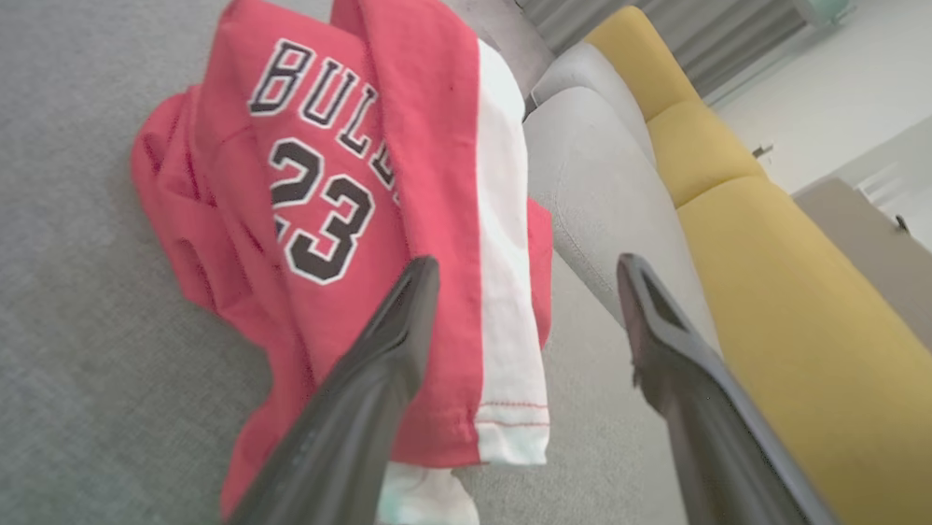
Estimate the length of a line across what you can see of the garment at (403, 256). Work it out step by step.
True span ≈ 13.2 cm
Edge pixels: (198, 303), (549, 223)
Apparent span = √((549 − 198)² + (303 − 223)²) = 360 px
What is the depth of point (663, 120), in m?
2.540
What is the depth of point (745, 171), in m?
1.646
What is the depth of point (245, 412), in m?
0.148
